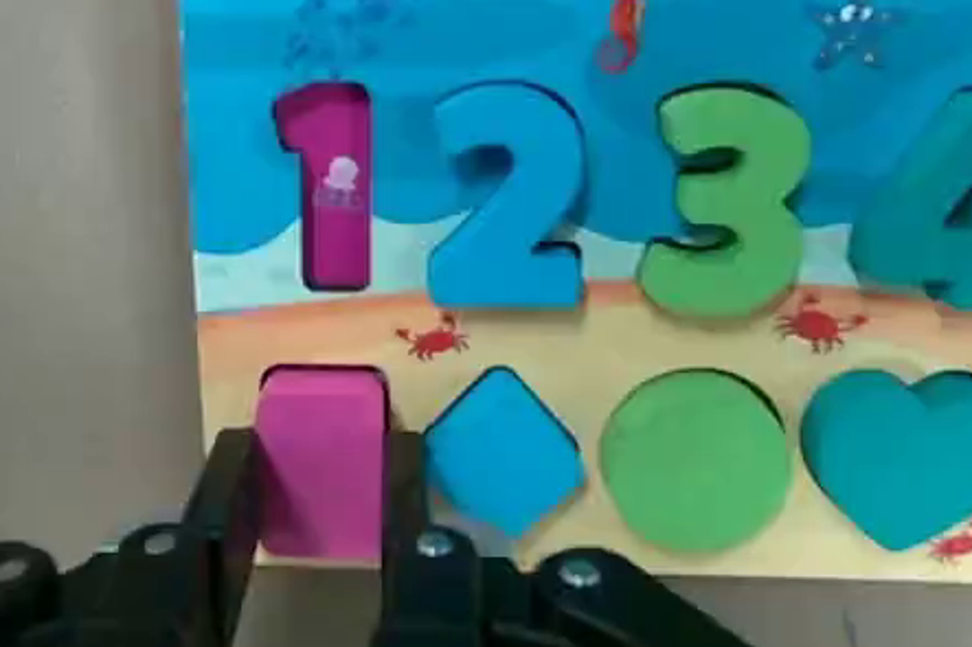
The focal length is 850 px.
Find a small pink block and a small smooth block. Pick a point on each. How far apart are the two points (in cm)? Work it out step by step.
Small pink block: pixel (323, 417), depth ≈ 15.3 cm
Small smooth block: pixel (902, 457), depth ≈ 15.3 cm
Gap across the image ≈ 10.6 cm
Depth gap = 15.3 − 15.3 = 0.0 cm
Distance = √(gap across the image² + depth gap²) = √(10.6² + 0.0²) = 10.6 cm
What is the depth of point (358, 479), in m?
0.155
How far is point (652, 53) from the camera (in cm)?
14.3
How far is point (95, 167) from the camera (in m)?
0.158
